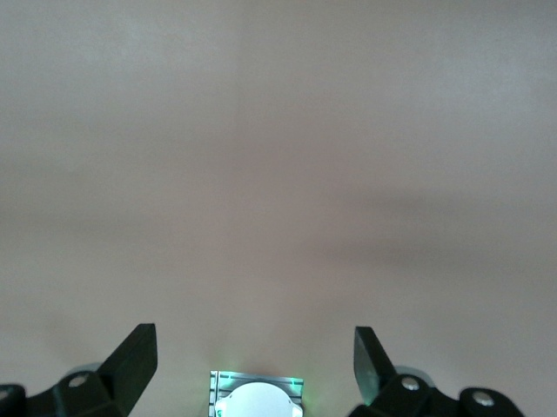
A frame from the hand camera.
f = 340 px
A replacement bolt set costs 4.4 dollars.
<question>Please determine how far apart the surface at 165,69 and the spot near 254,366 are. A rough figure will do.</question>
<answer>586 millimeters.</answer>
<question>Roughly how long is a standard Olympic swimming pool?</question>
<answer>A standard Olympic swimming pool is 50 metres long.</answer>
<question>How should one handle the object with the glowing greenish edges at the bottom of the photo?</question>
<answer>Gently, avoiding knocks and moisture</answer>
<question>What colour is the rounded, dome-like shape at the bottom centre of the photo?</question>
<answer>It is white.</answer>
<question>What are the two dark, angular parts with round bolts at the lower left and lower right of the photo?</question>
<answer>They are the fingers of a gripper.</answer>
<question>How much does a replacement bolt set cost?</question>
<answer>4.4 dollars</answer>
